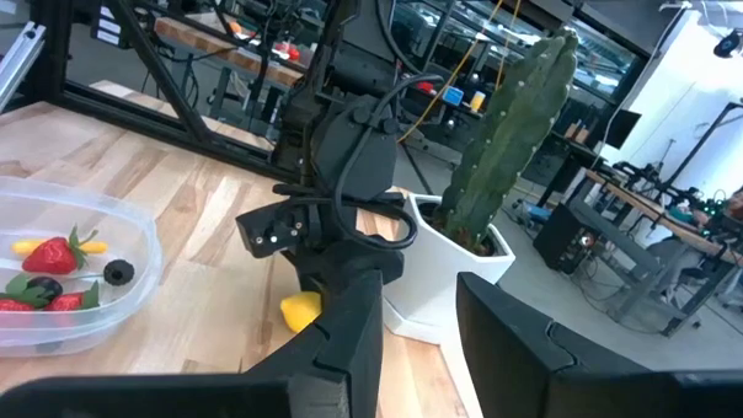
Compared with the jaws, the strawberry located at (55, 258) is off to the left.
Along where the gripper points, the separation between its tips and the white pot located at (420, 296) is 11.9 inches.
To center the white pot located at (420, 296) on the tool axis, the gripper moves 0.8 inches to the right and 7.4 inches down.
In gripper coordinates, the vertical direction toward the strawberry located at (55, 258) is down.
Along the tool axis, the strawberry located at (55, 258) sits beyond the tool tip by 7.6 inches.
